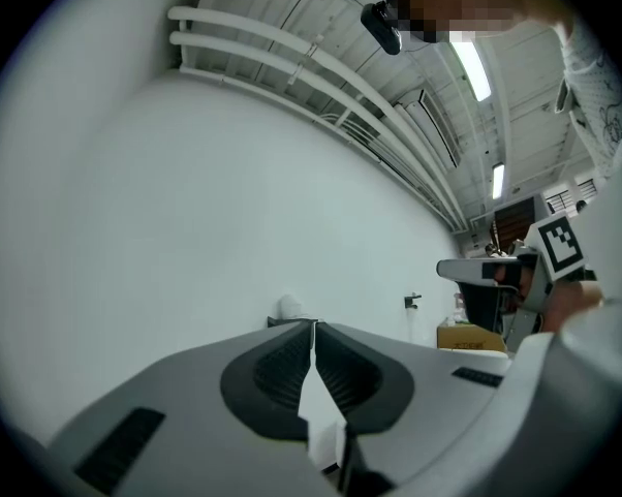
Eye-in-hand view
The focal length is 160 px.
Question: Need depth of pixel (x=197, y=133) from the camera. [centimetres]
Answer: 57.2 cm.

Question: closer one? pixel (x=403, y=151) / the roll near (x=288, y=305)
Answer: The roll near (x=288, y=305).

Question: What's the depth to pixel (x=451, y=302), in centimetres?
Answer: 208.5 cm.

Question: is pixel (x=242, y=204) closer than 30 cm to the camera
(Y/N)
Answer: N.

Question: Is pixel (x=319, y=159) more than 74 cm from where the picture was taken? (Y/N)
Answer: Y.

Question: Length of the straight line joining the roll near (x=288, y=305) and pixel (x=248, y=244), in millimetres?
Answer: 295 mm.

